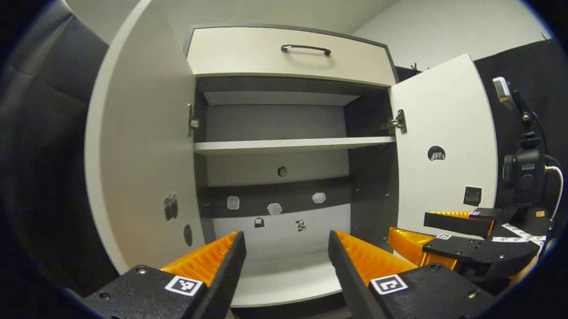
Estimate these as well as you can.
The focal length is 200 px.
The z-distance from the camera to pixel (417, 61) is 1.050 meters.
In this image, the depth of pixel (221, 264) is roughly 0.098 meters.
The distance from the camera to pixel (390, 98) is 0.444 meters.
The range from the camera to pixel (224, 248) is 0.120 meters.
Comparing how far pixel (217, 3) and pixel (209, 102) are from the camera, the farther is pixel (217, 3).
